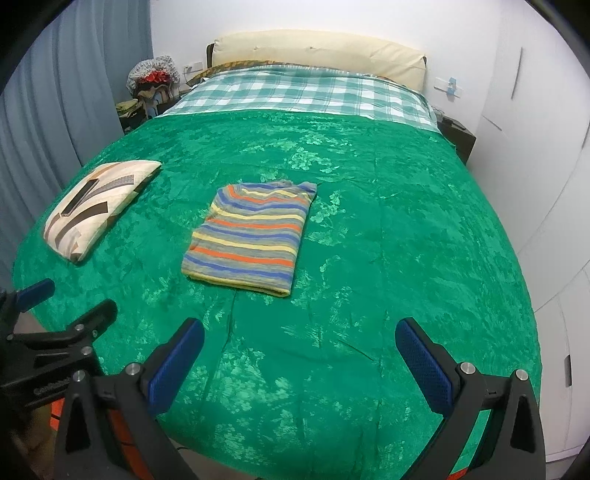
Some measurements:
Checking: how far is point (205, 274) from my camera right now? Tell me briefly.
Looks like 34.7 cm.
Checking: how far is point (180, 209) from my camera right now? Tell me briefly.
Looks like 46.6 cm.
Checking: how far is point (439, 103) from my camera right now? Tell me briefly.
Looks like 134.1 cm.
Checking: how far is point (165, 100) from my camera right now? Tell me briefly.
Looks like 166.3 cm.
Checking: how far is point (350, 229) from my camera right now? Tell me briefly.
Looks like 43.3 cm.
